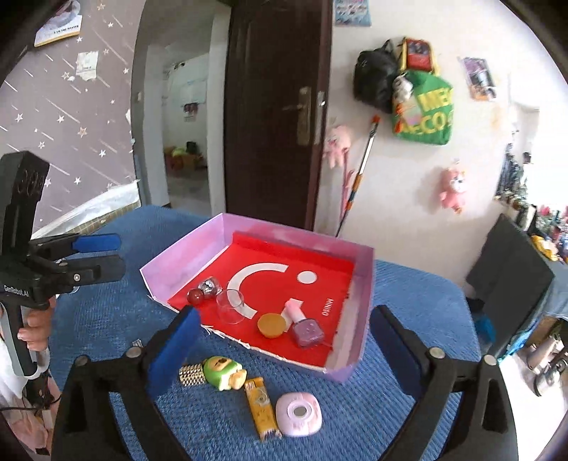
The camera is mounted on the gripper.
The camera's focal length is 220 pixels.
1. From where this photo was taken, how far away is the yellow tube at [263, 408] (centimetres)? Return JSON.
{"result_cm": 18.6}
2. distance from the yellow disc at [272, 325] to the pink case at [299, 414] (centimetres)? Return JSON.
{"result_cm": 12.9}
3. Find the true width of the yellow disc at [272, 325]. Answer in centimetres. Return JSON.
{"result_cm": 3.9}
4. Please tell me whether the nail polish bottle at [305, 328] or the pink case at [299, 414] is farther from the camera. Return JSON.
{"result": "nail polish bottle"}
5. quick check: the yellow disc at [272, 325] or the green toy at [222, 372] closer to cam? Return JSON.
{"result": "green toy"}
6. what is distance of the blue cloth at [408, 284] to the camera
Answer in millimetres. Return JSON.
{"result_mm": 380}
